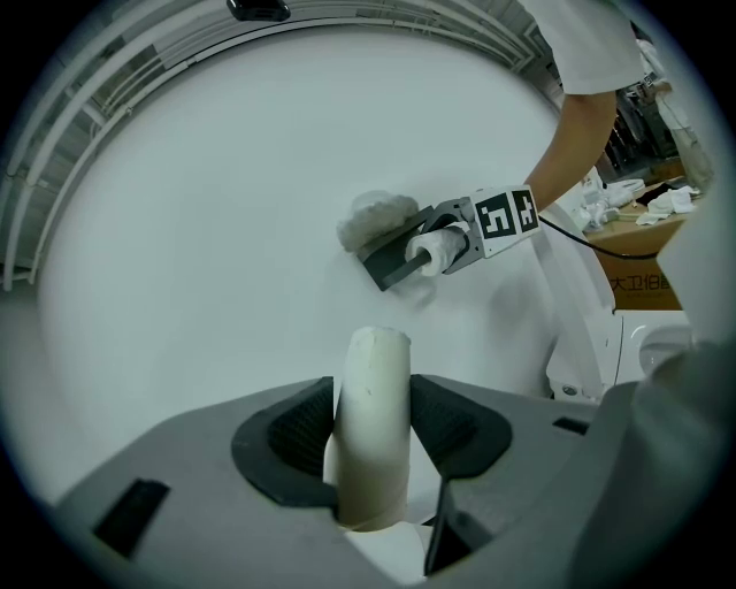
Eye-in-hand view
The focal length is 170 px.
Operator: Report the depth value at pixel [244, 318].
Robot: 0.320 metres
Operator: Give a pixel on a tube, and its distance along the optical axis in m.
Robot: [370, 426], 0.074 metres
